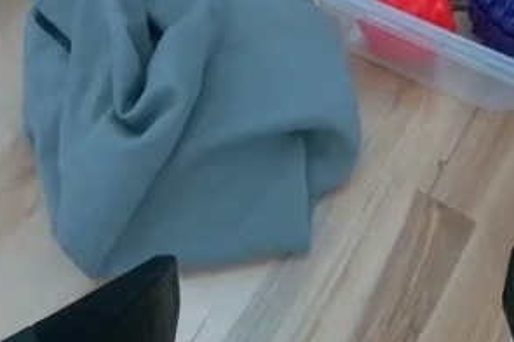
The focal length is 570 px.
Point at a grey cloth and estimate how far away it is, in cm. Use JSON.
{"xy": [194, 102], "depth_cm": 29.1}
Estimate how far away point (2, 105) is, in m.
0.35
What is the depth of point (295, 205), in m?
0.31
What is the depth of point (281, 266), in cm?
31.7
